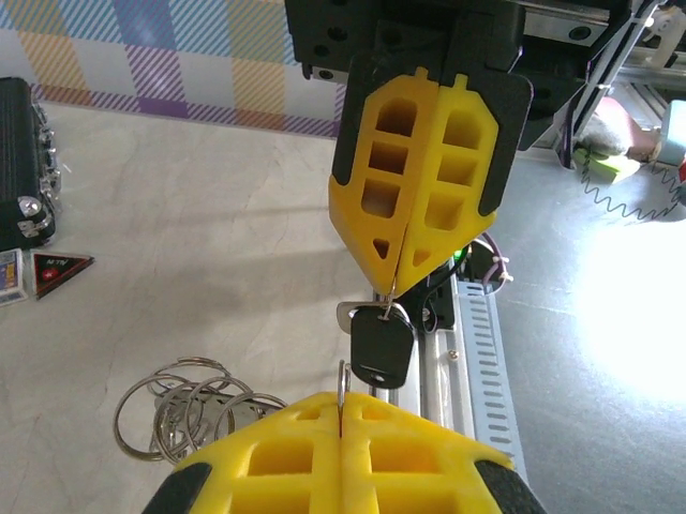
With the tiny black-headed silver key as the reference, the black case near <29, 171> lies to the left in the picture.
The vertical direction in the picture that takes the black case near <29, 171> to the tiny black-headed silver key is down.
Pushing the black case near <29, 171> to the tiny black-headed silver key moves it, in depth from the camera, closer
